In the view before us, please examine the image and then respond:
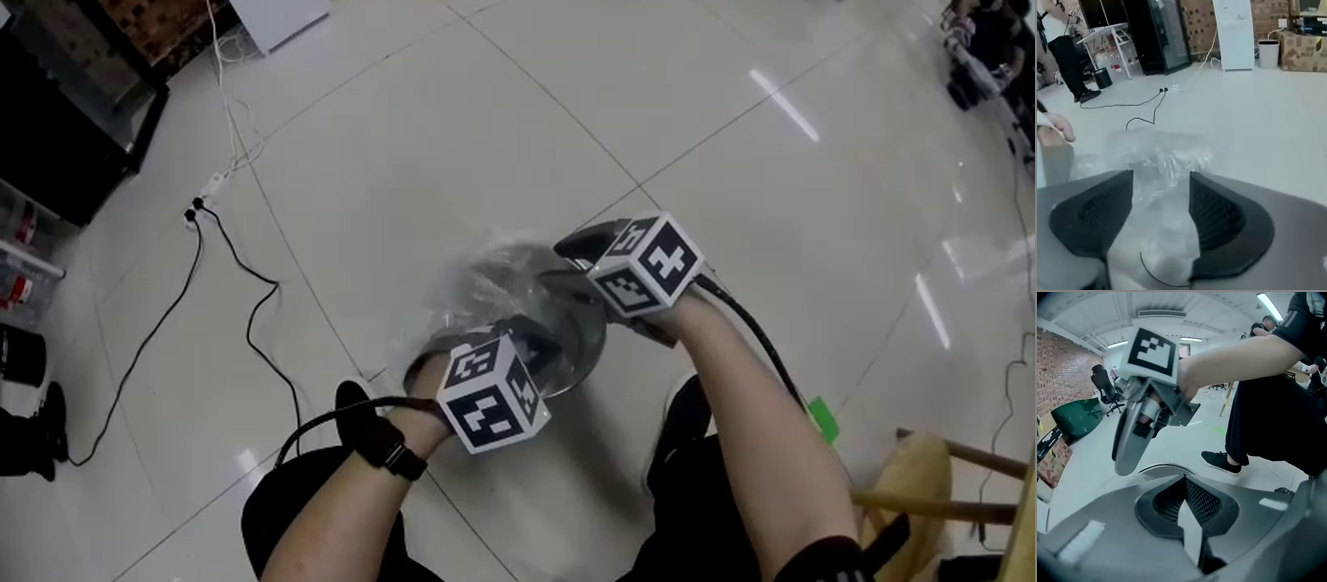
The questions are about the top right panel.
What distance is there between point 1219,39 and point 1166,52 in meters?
0.619

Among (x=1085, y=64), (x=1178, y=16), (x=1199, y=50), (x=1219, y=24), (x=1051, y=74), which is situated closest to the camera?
(x=1219, y=24)

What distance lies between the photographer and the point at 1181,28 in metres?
1.226

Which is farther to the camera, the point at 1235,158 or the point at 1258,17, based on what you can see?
the point at 1258,17

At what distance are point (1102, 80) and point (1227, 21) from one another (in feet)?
5.376

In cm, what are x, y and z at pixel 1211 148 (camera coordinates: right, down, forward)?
(13.3, 1.7, 65.3)

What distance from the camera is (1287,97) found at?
76.6 cm

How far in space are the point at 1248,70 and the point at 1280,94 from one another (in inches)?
18.78

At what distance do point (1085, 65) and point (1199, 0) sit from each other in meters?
2.344

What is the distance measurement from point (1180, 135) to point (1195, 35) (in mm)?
1397

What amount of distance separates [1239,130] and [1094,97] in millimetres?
1593

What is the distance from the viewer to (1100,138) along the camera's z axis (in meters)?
0.848

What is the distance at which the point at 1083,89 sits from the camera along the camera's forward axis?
4.466ft

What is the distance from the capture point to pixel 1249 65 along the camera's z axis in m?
1.094

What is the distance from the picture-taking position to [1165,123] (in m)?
0.838

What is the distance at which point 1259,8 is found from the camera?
0.909m

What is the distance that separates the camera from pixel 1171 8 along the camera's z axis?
1.027 metres

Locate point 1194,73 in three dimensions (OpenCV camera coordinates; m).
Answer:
(0.147, -0.726, 1.329)

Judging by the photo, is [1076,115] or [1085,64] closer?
[1076,115]

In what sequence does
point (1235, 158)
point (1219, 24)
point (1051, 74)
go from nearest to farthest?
point (1235, 158)
point (1219, 24)
point (1051, 74)

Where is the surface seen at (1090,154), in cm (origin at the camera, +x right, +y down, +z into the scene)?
(-52.9, 8.3, 74.8)

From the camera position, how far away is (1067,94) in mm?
1911
